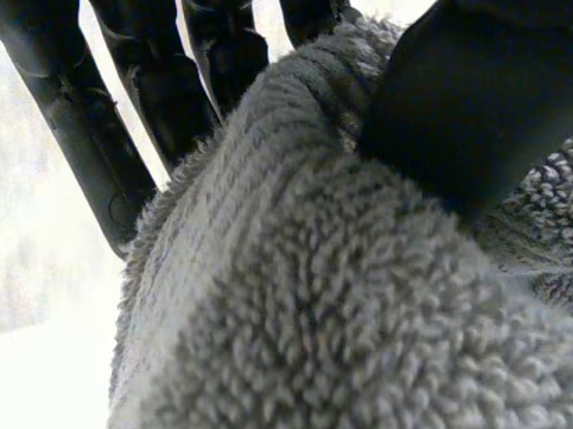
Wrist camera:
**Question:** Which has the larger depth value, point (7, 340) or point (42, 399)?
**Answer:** Point (7, 340)

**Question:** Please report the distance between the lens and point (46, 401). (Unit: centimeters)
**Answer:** 49.5 centimetres

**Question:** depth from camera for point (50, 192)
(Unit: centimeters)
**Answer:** 63.2 centimetres

